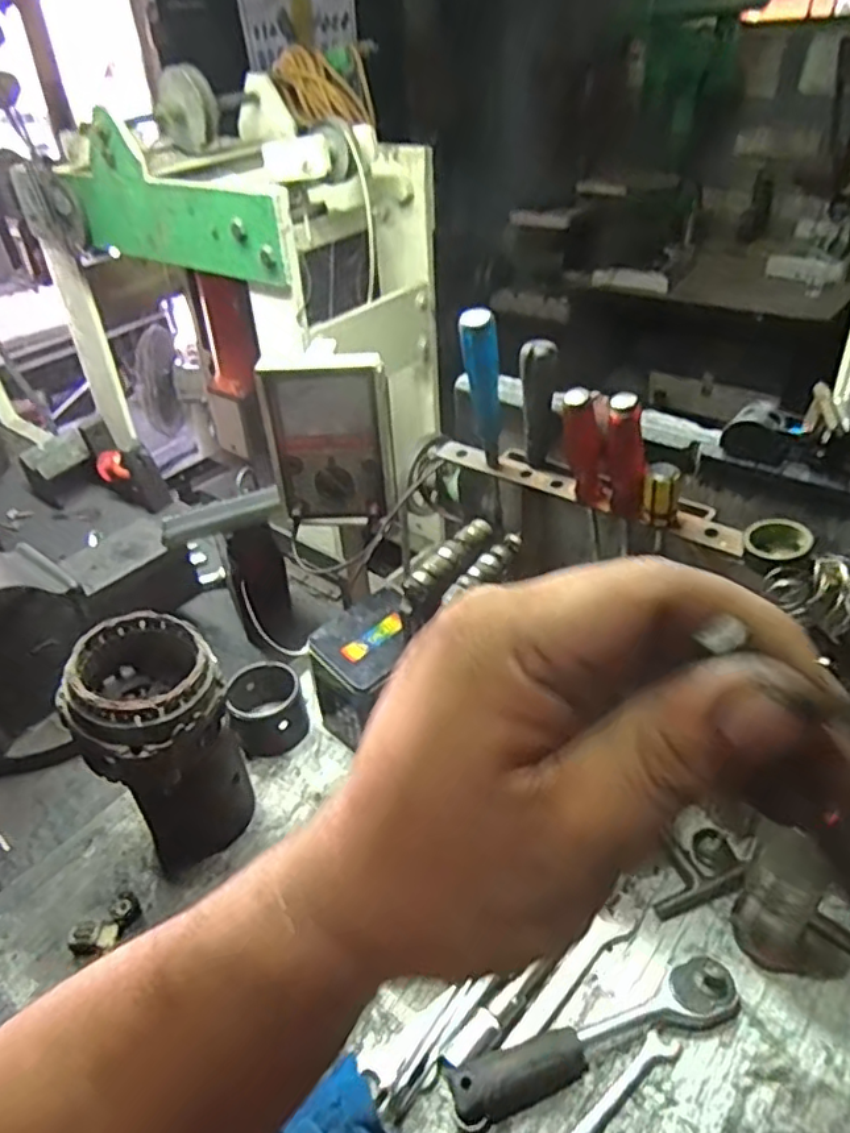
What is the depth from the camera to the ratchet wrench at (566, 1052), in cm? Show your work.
Edge pixels: (454, 1105), (734, 978)
True span across the line of sight ≈ 24.0 cm
Apparent span = √((734 - 454)² + (1105 - 978)²) = 307 px
Focal length ≈ 740 px
Depth = focal length × true span / apparent span = 740 × 24.0 / 307 = 57.9 cm
